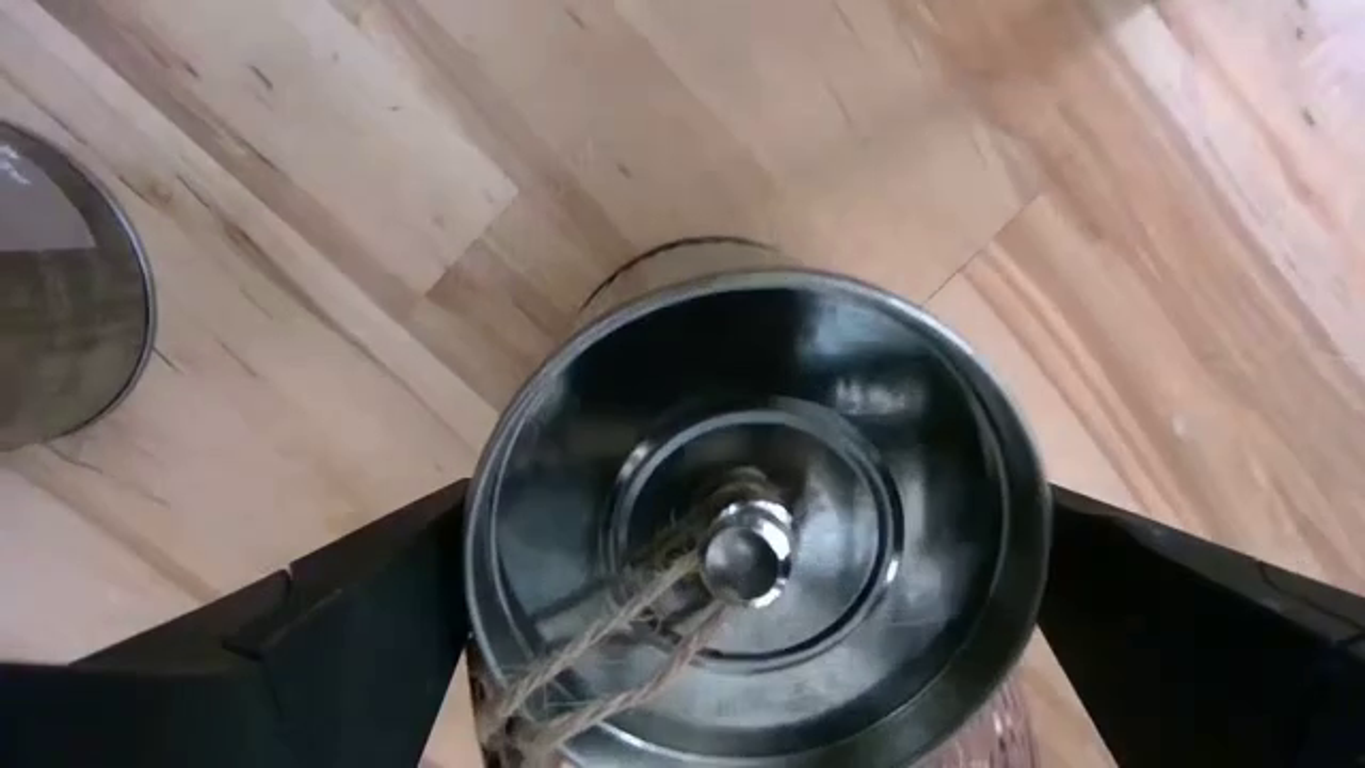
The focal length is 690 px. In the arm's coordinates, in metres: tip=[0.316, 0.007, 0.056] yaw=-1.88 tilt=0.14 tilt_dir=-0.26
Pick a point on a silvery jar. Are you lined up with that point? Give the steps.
Silvery jar: at (747, 513)
Spot straight below the gripper: (762, 502)
Gap right in the picture ≈ -0.004 m
Gap up in the picture ≈ 0.007 m
Picture right, in the arm's axes = (cos(yaw), sin(yaw)) = (cos(-1.88), sin(-1.88)) = (-0.304, -0.953)
Picture up, in the arm's axes = (-sin(yaw), cos(yaw)) = (0.953, -0.304)
Move = gap right · picture right + gap up · picture up = -0.004 · (-0.304, -0.953) + 0.007 · (0.953, -0.304) = (0.008, 0.002) m
New position = tip + move = (0.316, 0.007) + (0.008, 0.002) = (0.324, 0.009) m
Distance to move = √(0.008² + 0.002²) = 0.008 m
Lined up (within 0.02 m)? 0.008 < 0.02, so yes
